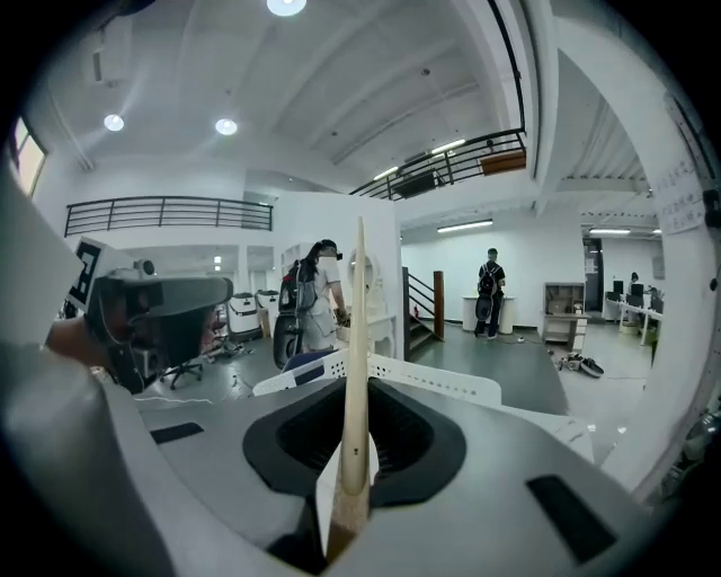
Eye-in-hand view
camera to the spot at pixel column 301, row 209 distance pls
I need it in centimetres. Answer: 292.6 centimetres.
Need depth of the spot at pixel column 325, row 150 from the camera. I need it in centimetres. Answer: 485.4 centimetres.
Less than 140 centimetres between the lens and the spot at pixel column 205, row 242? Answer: No.
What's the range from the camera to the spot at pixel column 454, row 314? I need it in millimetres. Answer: 3987 millimetres.
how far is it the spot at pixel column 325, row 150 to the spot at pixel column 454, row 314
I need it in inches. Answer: 263.5 inches.
